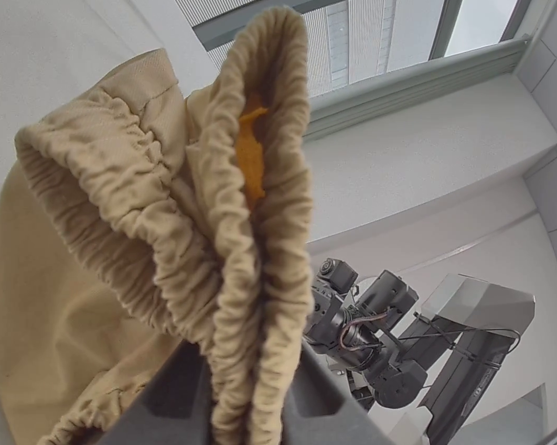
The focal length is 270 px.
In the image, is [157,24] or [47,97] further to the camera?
[157,24]

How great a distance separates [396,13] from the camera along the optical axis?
1.262m

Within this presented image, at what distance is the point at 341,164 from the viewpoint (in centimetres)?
203.5

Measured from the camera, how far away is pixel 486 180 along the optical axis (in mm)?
1915

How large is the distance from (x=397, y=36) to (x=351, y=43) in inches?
13.99

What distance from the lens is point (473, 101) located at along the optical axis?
75.10 inches

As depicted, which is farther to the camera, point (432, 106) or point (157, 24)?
point (432, 106)

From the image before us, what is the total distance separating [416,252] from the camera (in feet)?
8.272

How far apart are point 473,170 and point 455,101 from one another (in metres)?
0.595

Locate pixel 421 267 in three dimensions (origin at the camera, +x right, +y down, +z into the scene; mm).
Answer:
(1374, 456, 2522)

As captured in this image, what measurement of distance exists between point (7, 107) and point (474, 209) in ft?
10.437

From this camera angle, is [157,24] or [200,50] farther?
[200,50]

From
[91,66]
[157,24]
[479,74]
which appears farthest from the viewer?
[479,74]

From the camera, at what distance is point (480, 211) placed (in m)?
2.443

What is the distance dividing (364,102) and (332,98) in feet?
0.893

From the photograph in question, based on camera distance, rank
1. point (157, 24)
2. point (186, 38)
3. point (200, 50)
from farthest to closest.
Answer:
point (200, 50), point (186, 38), point (157, 24)

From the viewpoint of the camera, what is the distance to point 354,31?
4.326 feet

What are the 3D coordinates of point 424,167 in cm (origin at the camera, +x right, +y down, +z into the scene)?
(110.6, -37.7, 192.6)

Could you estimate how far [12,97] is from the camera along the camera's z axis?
160 millimetres

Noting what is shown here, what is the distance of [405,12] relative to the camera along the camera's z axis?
1.273 m

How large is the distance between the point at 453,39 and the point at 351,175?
134.5 centimetres

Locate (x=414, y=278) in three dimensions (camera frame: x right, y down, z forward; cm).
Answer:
(129.7, 55.9, 252.1)

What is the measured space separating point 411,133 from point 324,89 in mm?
797
